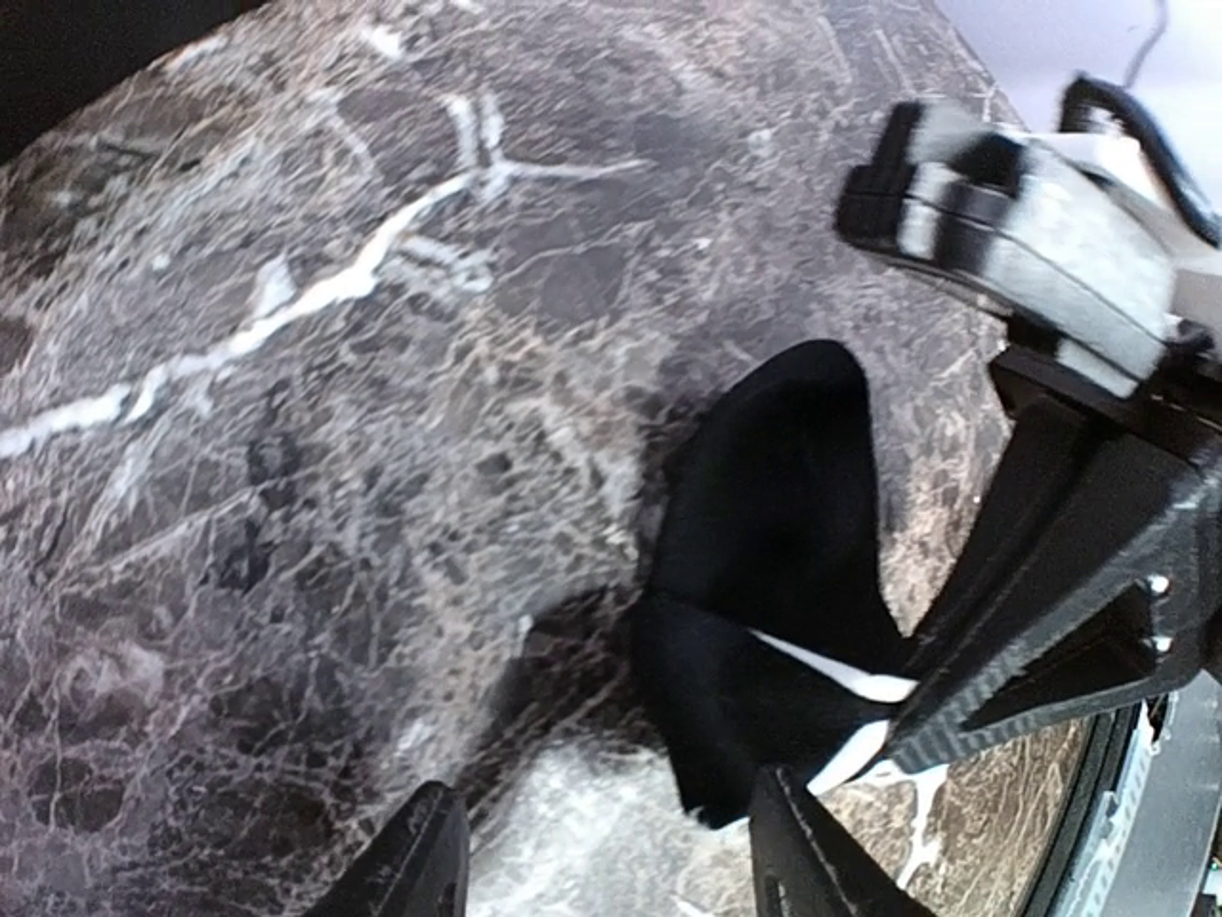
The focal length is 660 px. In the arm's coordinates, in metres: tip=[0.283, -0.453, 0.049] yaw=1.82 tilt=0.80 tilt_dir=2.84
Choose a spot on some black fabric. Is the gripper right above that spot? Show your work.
Black fabric: pixel (770, 530)
Spot straight below the gripper: (529, 767)
Offset right in the image: about 0.055 m
Offset up in the image: about 0.049 m
Image right, in the arm's axes = (cos(yaw), sin(yaw)) = (cos(1.82), sin(1.82)) = (-0.247, 0.969)
Image up, in the arm's axes = (-sin(yaw), cos(yaw)) = (-0.969, -0.247)
Move = offset right * image right + offset up * image up = 0.055 * (-0.247, 0.969) + 0.049 * (-0.969, -0.247) = (-0.061, 0.041) m
Target = tip + move = (0.283, -0.453) + (-0.061, 0.041) = (0.222, -0.412) m
Distance to move = sqrt((-0.061)^2 + 0.041^2) = 0.073 m
Lined up (within 0.02 m)? 0.073 >= 0.02, so no
